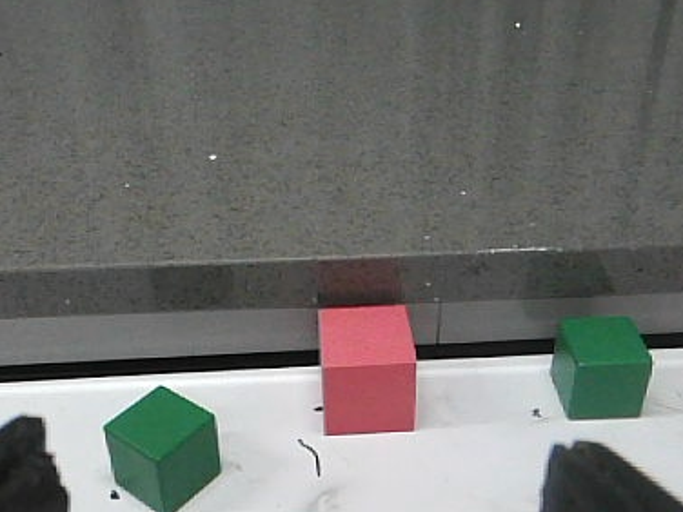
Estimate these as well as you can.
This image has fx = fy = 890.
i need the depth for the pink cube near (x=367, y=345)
I'd estimate 56.3 centimetres.
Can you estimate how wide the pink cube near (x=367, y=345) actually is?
It's about 5.7 centimetres across.
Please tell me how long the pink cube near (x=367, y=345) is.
It comes to about 8.0 centimetres.
